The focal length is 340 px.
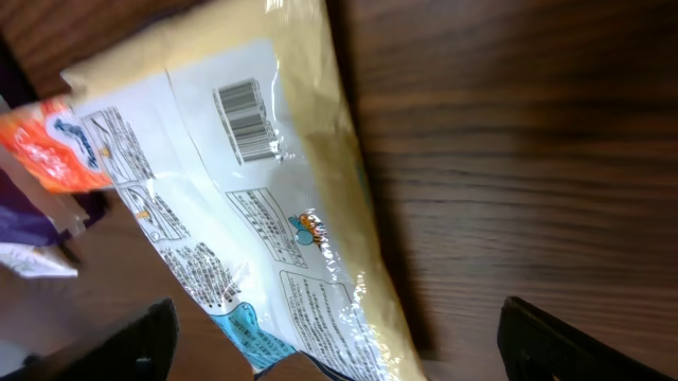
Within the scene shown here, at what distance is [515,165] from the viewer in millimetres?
121

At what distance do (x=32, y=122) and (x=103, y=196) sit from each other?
84 millimetres

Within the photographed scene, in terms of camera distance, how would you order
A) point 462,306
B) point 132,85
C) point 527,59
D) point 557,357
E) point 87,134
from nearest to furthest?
1. point 557,357
2. point 527,59
3. point 132,85
4. point 87,134
5. point 462,306

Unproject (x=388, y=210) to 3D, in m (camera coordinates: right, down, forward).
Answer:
(0.023, 0.009, 0.153)

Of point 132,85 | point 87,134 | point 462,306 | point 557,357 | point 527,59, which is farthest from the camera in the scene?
point 462,306

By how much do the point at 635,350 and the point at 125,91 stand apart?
0.753ft

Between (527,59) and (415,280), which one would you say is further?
(415,280)

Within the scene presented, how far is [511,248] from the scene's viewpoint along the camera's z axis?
0.14m

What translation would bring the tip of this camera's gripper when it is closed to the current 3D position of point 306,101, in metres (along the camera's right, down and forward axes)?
(-0.009, -0.063, 0.016)

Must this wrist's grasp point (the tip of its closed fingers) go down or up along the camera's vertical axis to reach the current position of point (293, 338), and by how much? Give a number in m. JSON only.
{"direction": "down", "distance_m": 0.044}

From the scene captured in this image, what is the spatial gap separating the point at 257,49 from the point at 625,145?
0.12 meters

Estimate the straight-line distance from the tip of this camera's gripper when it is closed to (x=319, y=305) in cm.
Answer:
6.7

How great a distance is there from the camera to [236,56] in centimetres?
10.5

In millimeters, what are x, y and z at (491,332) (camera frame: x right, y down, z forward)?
(77, 71, 169)

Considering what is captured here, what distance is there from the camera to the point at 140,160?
0.14 meters

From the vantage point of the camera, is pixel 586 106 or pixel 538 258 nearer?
pixel 586 106

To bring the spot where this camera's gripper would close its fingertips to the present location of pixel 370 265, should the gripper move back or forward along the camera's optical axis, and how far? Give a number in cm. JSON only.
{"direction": "forward", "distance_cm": 4.9}

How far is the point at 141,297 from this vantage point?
1.025 feet

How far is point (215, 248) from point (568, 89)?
0.15m

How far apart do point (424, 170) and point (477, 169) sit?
0.77 inches

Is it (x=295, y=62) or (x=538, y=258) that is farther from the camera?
(x=538, y=258)

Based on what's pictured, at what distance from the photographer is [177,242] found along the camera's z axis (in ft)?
0.54

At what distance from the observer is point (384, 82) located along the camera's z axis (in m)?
0.12

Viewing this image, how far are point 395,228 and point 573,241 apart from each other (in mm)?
68

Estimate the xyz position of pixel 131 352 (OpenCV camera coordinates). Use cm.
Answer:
(-4.5, 3.6, 7.5)

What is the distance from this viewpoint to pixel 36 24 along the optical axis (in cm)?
17.4

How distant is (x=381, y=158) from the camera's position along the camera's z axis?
0.459 feet
